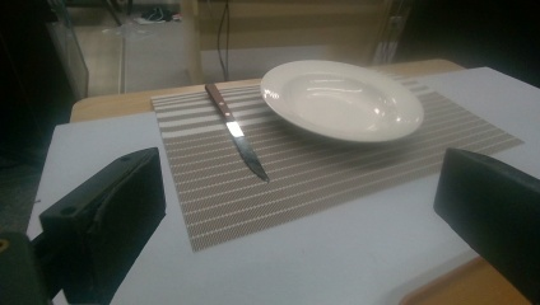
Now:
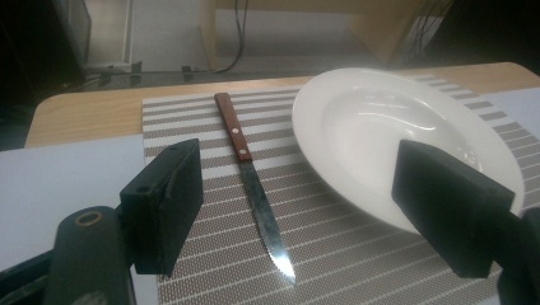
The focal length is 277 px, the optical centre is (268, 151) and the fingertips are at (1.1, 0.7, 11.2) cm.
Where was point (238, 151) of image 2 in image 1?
[224, 114]
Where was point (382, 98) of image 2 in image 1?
[330, 78]
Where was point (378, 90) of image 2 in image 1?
[328, 73]
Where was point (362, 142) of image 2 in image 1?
[316, 105]
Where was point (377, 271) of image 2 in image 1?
[327, 172]
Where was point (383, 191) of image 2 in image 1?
[330, 126]
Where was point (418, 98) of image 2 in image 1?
[356, 76]
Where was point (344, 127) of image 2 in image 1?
[303, 97]
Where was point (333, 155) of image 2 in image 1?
[293, 109]
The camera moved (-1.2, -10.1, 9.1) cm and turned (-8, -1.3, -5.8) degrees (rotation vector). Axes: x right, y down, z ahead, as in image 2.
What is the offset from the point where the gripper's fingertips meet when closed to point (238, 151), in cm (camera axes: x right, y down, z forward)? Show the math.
Same point in image 1: (224, 114)
Lens distortion: small
Without the rotation = (224, 114) rotated by (8, 1.3, 5.8) degrees = (235, 70)
Parallax in y = 70 - 151 = -81 px
Pixels from centre = 70 - 151 = -81 px
Depth = (focal length × move down - pixels from centre × move ahead) / parallax = (277 × (-10.1) - (-81) × 9.1) / (-81) = (-2797.7 - (-737.1)) / (-81) = -2060.6 / (-81) = 25.4 cm
Right of the camera = (x - centre x) × depth / focal length = (238 - 268) × 25.4 / 277 = -2.8 cm
Down from the camera = (y - centre y) × depth / focal length = (151 - 151) × 25.4 / 277 = 0.0 cm
From the fingertips = (right, down, depth) - fingertips = (-2.8, 0.0, 25.4) - (1.1, 0.7, 11.2) = (-3.9, -0.7, 14.2) cm
Would the fingertips close on that exact spot? no
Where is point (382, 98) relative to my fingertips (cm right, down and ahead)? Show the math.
Same point in image 1: (330, 78)
Lens distortion: small
Without the rotation = (330, 78) rotated by (8, 1.3, 5.8) degrees = (349, 42)
Parallax in y = 42 - 98 = -56 px
Pixels from centre = 42 - 151 = -109 px
Depth = (focal length × move down - pixels from centre × move ahead) / parallax = (277 × (-10.1) - (-109) × 9.1) / (-56) = (-2797.7 - (-991.9)) / (-56) = -1805.8 / (-56) = 32.2 cm
Right of the camera ≈ 13.4 cm
Down from the camera ≈ -6.3 cm
From the fingertips = (right, down, depth) - fingertips = (13.4, -6.3, 32.2) - (1.1, 0.7, 11.2) = (12.3, -7.0, 21.0) cm
Would the fingertips close on that exact spot? no
